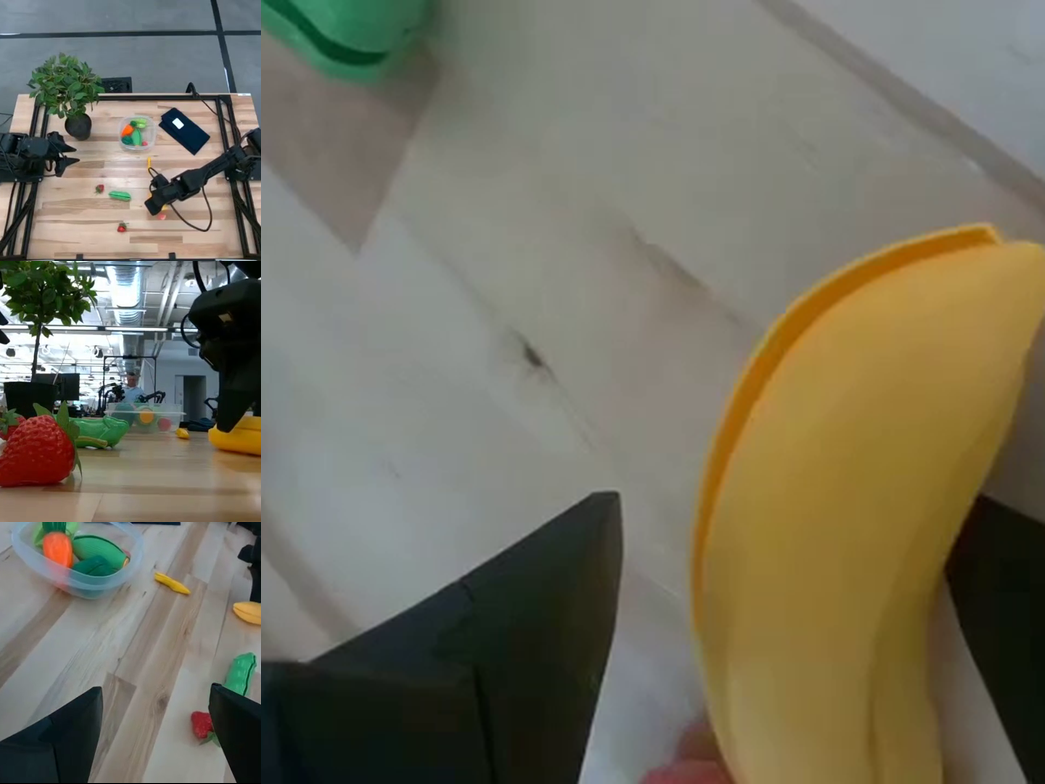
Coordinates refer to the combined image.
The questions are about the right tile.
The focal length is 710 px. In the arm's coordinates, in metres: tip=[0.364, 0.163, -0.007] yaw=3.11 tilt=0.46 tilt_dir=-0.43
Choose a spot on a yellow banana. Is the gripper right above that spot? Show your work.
Yellow banana: pixel (858, 501)
Where the gripper would land: (786, 517)
Offset right in the picture ≈ 0.015 m
Offset up in the picture ≈ 0.009 m
Picture right, in the arm's axes = (cos(yaw), sin(yaw)) = (cos(3.11), sin(3.11)) = (-1.000, 0.032)
Picture up, in the arm's axes = (-sin(yaw), cos(yaw)) = (-0.032, -1.000)
Move = offset right × picture right + offset up × picture up = 0.015 × (-1.000, 0.032) + 0.009 × (-0.032, -1.000) = (-0.015, -0.009) m
Target = tip + move = (0.364, 0.163) + (-0.015, -0.009) = (0.349, 0.154) m
Length of the move = √((-0.015)² + (-0.009)²) = 0.017 m
Lined up (within 0.02 m)? 0.017 < 0.02, so yes
